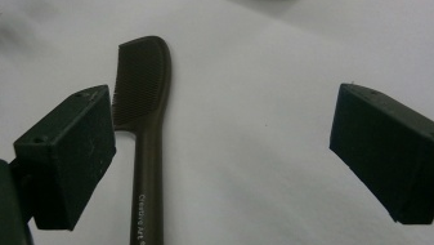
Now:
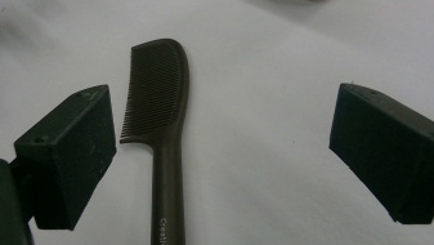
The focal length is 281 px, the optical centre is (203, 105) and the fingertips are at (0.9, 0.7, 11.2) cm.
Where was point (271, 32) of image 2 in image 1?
[249, 27]
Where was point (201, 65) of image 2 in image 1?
[184, 59]
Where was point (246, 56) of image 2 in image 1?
[226, 49]
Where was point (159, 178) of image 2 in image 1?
[139, 160]
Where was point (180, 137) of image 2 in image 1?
[162, 124]
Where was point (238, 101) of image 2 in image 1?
[218, 91]
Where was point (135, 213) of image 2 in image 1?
[119, 195]
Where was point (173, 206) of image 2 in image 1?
[152, 186]
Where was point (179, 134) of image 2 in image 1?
[160, 122]
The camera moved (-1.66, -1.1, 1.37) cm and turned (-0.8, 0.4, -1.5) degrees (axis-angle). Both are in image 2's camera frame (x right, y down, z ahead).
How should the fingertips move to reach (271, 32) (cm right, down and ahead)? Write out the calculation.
Same point in image 1: (249, 27)
Lens distortion: small
Without the rotation = (249, 27) rotated by (0.8, -0.4, 1.5) degrees = (249, 24)
Parallax in x = 249 - 271 = -22 px
Pixels from centre = 249 - 203 = 46 px
Depth = (focal length * move right - pixels from centre * move ahead) / parallax = (281 * (-1.66) - 46 * 1.37) / (-22) = (-466.46 - 63.02) / (-22) = -529.48 / (-22) = 24.1 cm
Right of the camera = (x - centre x) * depth / focal length = (271 - 203) * 24.1 / 281 = 5.8 cm
Down from the camera = (y - centre y) * depth / focal length = (32 - 105) * 24.1 / 281 = -6.3 cm
From the fingertips = (right, down, depth) - fingertips = (5.8, -6.3, 24.1) - (0.9, 0.7, 11.2) = (4.9, -7.0, 12.9) cm
Would the fingertips close on that exact spot? no
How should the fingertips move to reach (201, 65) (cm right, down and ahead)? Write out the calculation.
Same point in image 1: (184, 59)
Lens distortion: small
Without the rotation = (184, 59) rotated by (0.8, -0.4, 1.5) degrees = (183, 54)
Parallax in x = 183 - 201 = -18 px
Pixels from centre = 183 - 203 = -20 px
Depth = (focal length * move right - pixels from centre * move ahead) / parallax = (281 * (-1.66) - (-20) * 1.37) / (-18) = (-466.46 - (-27.4)) / (-18) = -439.06 / (-18) = 24.4 cm
Right of the camera = (x - centre x) * depth / focal length = (201 - 203) * 24.4 / 281 = -0.2 cm
Down from the camera = (y - centre y) * depth / focal length = (65 - 105) * 24.4 / 281 = -3.5 cm
From the fingertips = (right, down, depth) - fingertips = (-0.2, -3.5, 24.4) - (0.9, 0.7, 11.2) = (-1.1, -4.2, 13.2) cm
Would the fingertips close on that exact spot? no
